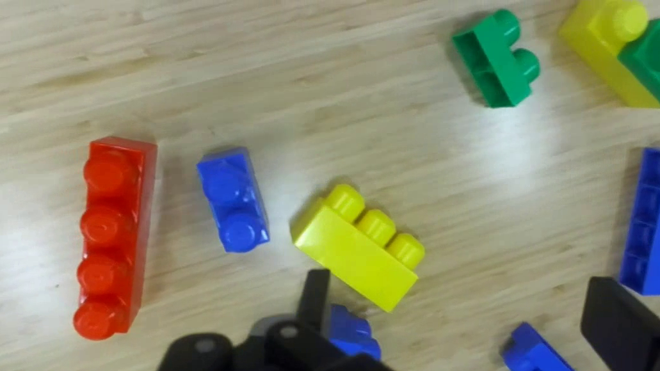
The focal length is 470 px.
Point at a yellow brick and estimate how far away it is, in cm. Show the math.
Pixel: (356, 252)
Edge pixels: (334, 274), (384, 214)
Size in pixels = sqrt((384 - 334)^2 + (274 - 214)^2) = 78 px
Real size ≈ 6.0 cm
Distance from the camera = focal length * real size / size in pixels = 470 * 6.0 / 78 = 36.2 cm
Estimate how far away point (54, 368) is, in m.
0.362
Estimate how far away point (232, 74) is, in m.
0.326
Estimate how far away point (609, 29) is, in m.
0.331
